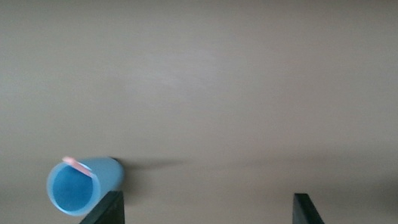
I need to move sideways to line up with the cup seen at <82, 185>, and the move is 9.2 inches to the left.
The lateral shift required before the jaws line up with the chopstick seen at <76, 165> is 8.6 inches to the left.
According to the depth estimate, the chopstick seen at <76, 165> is 17.1 inches from the camera.
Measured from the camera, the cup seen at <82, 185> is 19.0 inches away.
